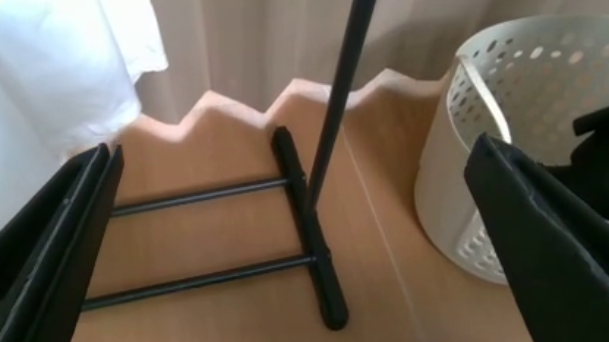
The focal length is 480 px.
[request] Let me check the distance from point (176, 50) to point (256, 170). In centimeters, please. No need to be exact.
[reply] 28 centimeters
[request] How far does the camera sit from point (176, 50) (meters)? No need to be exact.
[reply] 0.82 meters
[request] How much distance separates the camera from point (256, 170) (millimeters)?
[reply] 953 millimeters
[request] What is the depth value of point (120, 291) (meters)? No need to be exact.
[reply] 0.78 meters
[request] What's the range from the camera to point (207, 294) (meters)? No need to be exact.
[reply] 0.81 meters
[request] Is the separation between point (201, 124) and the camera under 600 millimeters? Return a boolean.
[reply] false
